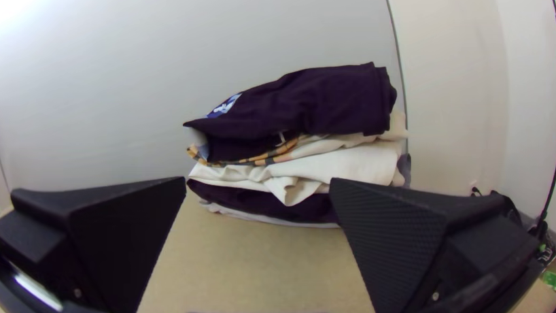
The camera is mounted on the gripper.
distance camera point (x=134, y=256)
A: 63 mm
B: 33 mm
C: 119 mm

A: 63 mm

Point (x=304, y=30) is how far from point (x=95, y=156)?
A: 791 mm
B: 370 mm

A: 791 mm

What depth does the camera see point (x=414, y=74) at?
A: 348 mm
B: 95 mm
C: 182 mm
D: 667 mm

D: 667 mm

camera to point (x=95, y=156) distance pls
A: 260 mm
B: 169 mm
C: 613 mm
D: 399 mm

C: 613 mm

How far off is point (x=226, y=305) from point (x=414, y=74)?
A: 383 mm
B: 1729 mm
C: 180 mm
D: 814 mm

D: 814 mm

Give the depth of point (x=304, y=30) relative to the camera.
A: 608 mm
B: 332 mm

A: 608 mm

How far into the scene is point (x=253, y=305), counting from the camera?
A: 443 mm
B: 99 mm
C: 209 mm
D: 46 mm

C: 209 mm

